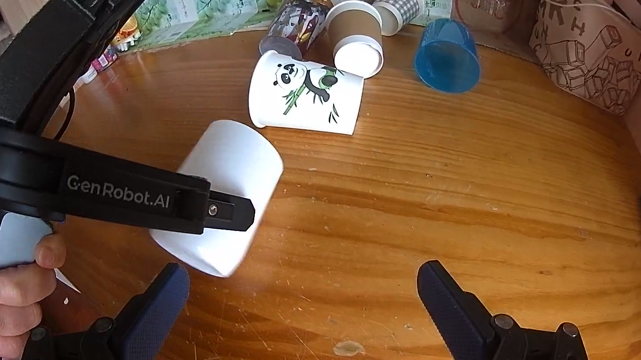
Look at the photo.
Input: An arrow drawn on the photo from the white panda cup at (x=291, y=94) to the blue tumbler points which way horizontally, left or right?
1) right
2) left
Output: 1)
Input: From the camera's view, would pushing the plain white cup at (x=232, y=156) on its right side make it slide toward the blue tumbler?
1) yes
2) no
Output: 2)
Input: Turn the image upside down: which of the plain white cup at (x=232, y=156) or the blue tumbler would now appear lower?
1) the plain white cup
2) the blue tumbler
Output: 2)
